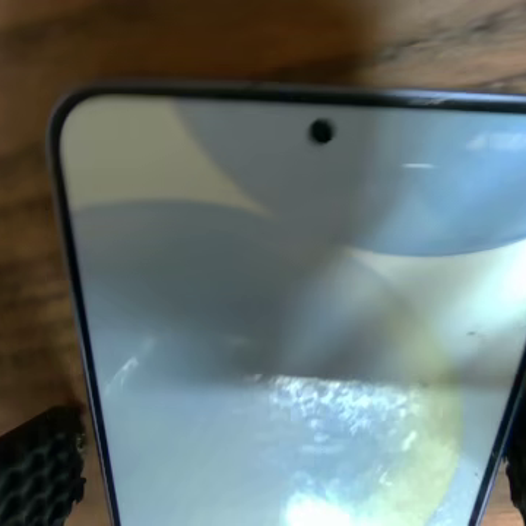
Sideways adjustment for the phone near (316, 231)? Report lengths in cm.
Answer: 0.6 centimeters right
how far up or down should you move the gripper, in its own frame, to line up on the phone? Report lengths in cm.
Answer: 4.4 centimeters up
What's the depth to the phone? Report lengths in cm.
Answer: Around 7.4 centimeters
